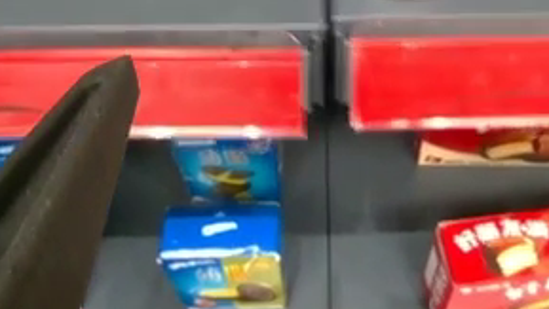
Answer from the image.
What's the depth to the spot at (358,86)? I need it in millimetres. ~252 mm
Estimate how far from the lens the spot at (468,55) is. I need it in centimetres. ~24.0 cm
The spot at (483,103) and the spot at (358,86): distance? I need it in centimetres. ~5.2 cm
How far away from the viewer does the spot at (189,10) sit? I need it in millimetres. ~272 mm
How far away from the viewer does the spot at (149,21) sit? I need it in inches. ~10.6 in
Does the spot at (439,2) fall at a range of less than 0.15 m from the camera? nope
